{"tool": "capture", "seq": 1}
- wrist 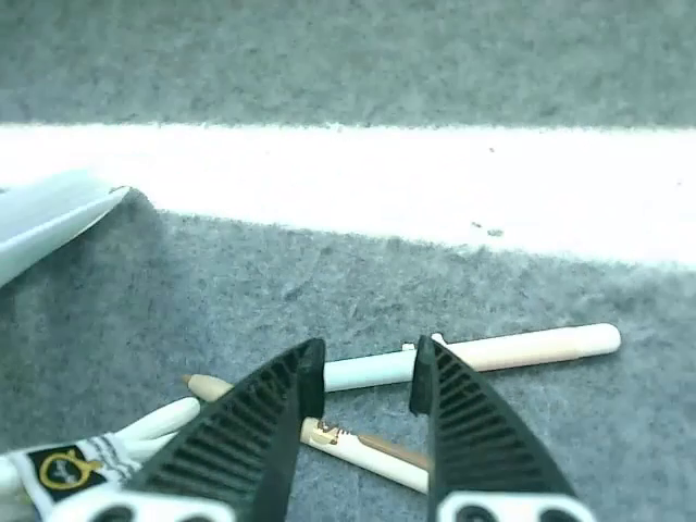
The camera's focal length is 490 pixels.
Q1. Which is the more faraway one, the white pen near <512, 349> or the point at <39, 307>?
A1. the point at <39, 307>

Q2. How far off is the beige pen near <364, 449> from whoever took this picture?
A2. about 7.7 inches

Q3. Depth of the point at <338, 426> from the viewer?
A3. about 8.2 inches

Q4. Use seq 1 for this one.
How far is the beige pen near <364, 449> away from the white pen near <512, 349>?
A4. about 2.8 inches

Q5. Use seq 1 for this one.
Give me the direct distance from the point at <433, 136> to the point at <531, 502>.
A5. about 6.7 inches

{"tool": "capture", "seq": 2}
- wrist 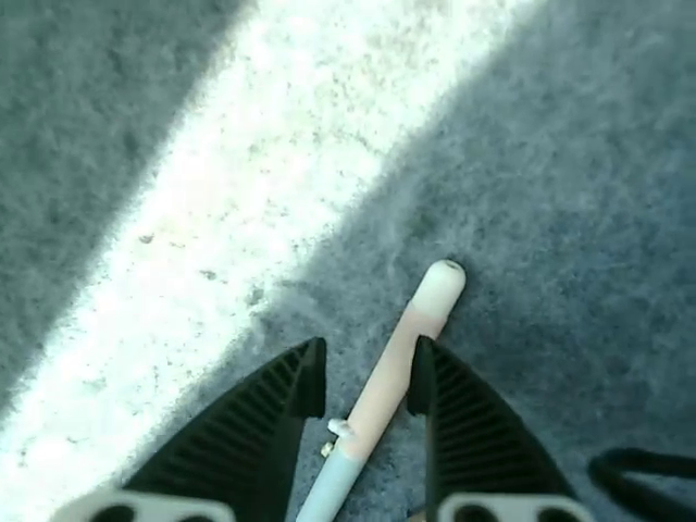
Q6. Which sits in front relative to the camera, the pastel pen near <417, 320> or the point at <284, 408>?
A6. the point at <284, 408>

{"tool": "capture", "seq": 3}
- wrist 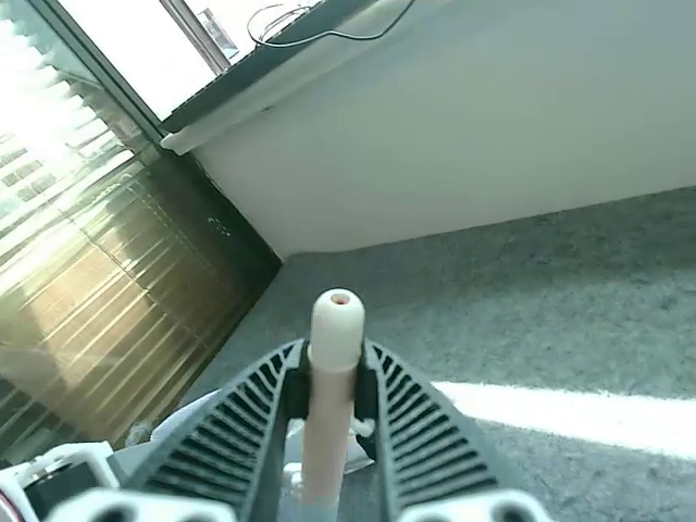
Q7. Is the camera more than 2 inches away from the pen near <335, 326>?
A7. yes

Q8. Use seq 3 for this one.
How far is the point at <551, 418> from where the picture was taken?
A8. about 13.8 inches

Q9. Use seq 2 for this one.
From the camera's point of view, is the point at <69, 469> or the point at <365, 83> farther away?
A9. the point at <69, 469>

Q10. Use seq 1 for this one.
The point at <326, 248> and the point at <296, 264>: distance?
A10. about 0.6 inches

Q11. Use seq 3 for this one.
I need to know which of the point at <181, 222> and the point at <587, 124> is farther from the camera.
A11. the point at <181, 222>

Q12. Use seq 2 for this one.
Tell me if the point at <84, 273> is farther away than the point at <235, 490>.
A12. yes

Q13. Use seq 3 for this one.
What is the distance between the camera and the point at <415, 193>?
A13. about 23.5 inches

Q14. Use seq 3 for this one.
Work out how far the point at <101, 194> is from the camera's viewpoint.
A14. about 27.6 inches

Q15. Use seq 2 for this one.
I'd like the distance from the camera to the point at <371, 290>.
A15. about 5.8 inches

